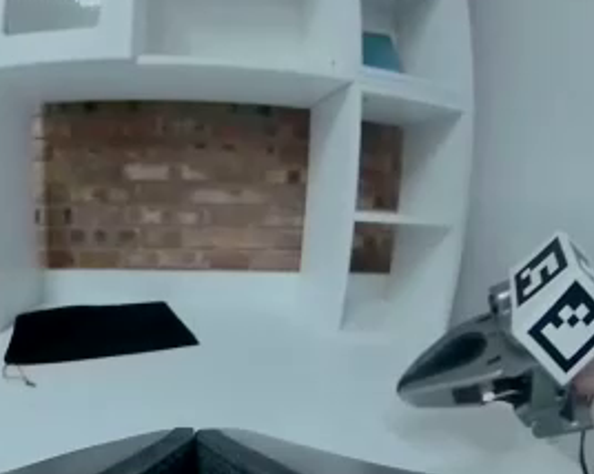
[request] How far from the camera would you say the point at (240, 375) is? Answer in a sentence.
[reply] The depth of the point at (240, 375) is 50.4 centimetres.
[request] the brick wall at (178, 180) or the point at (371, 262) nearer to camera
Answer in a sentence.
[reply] Of the brick wall at (178, 180) and the point at (371, 262), the lower depth value goes to the brick wall at (178, 180).
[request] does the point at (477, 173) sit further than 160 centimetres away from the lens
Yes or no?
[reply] No.
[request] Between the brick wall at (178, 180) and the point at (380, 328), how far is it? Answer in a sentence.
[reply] The Euclidean distance from the point at (380, 328) to the brick wall at (178, 180) measures 61.7 centimetres.
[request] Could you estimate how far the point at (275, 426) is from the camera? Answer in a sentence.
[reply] The estimated depth of the point at (275, 426) from the camera is 39.6 centimetres.
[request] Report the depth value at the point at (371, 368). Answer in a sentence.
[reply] In this image, the depth of the point at (371, 368) is roughly 58.8 centimetres.
